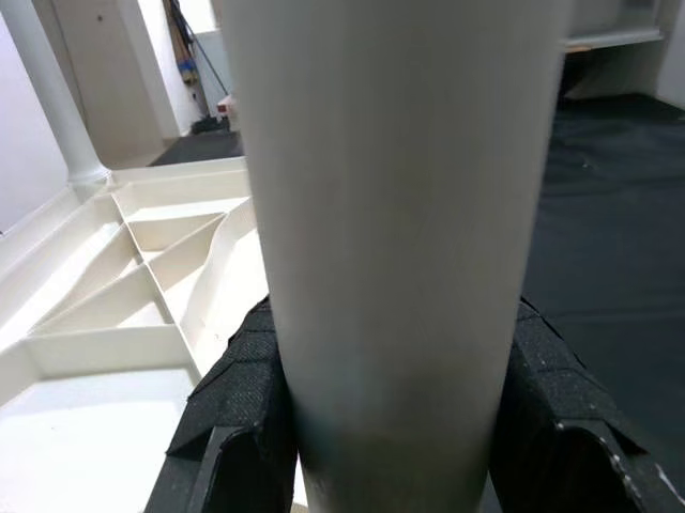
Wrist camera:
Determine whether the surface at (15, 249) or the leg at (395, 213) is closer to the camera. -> The leg at (395, 213).
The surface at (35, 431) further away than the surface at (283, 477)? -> Yes.
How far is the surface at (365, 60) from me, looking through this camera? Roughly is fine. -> 48 millimeters.
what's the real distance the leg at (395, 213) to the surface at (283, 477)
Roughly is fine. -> 45 millimeters.
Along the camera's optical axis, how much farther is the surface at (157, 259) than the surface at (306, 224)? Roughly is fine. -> 256 millimeters.
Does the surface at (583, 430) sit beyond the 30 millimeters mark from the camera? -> Yes.
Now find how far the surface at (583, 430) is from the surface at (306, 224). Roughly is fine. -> 44 millimeters.
